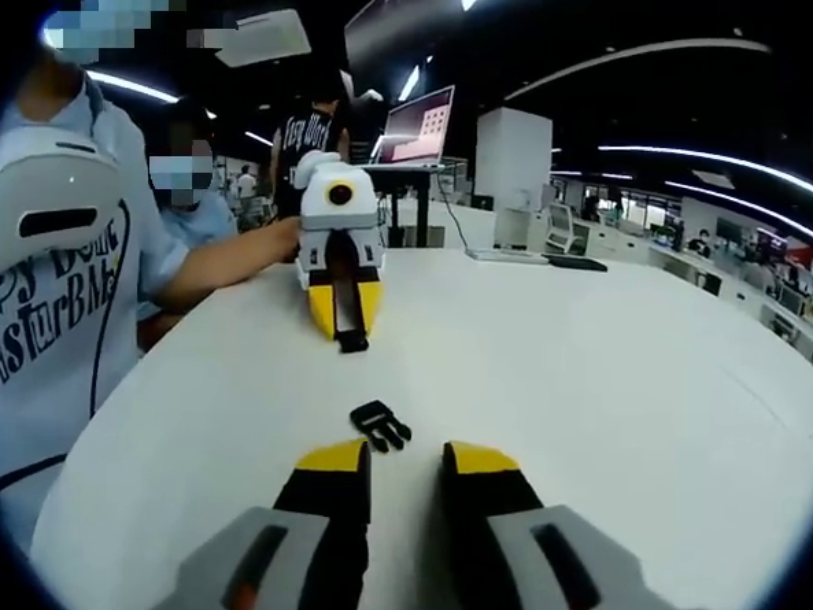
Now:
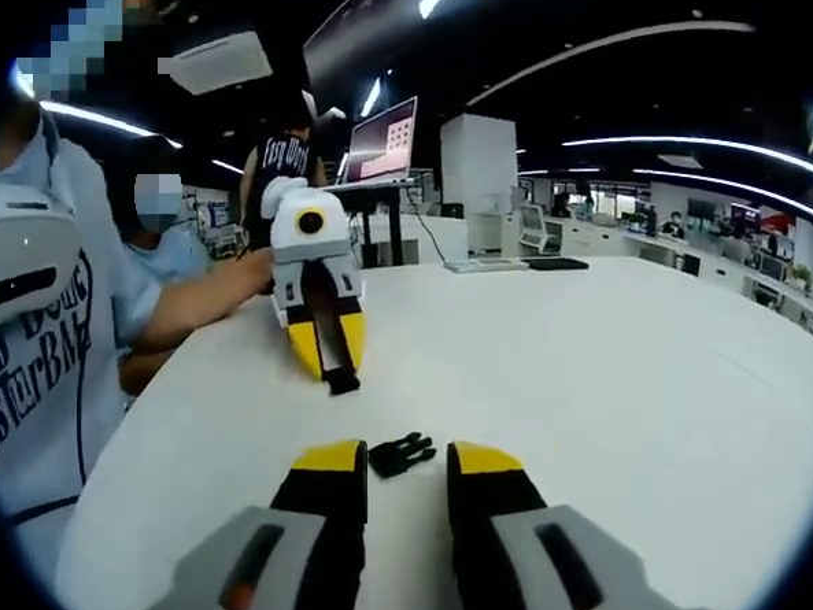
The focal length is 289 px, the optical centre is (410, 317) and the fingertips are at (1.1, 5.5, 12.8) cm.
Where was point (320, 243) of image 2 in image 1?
[347, 214]
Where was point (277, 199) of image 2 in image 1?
[310, 170]
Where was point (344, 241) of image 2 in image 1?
[371, 216]
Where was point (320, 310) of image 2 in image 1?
[340, 278]
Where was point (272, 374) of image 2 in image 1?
[288, 331]
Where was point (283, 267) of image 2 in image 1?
[310, 234]
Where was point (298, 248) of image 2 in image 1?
[326, 218]
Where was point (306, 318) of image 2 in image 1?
[326, 282]
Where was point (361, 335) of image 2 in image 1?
[376, 302]
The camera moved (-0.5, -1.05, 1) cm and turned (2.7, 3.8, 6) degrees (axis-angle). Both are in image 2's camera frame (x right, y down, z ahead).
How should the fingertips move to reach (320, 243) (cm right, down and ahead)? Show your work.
In image 1: (347, 214)
Lens distortion: small
Without the rotation = (347, 214) rotated by (-2.7, -3.8, -6) degrees = (318, 236)
Parallax in y = 236 - 243 = -7 px, too small to triangulate
Depth by eye: about 24.2 cm
Right of the camera: about -8.0 cm
Down from the camera: about -6.6 cm
From the fingertips = (right, down, depth) - fingertips = (-8.0, -6.6, 24.2) - (1.1, 5.5, 12.8) = (-9.1, -12.1, 11.4) cm
Between the fingers? no
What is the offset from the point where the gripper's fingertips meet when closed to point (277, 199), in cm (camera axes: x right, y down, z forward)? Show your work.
In image 1: (310, 170)
Lens distortion: too large to triangulate
Depth by eye: about 23.3 cm
Right of the camera: about -12.4 cm
Down from the camera: about -11.1 cm
From the fingertips = (right, down, depth) - fingertips = (-12.4, -11.1, 23.3) - (1.1, 5.5, 12.8) = (-13.5, -16.6, 10.5) cm
Between the fingers? no
